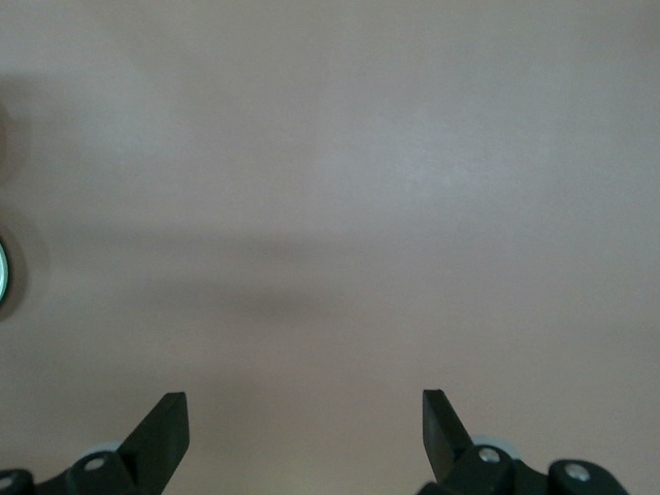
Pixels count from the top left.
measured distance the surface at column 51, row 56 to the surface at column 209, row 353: 500mm
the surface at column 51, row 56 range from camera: 581mm
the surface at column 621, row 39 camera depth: 539mm
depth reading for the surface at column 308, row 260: 599mm
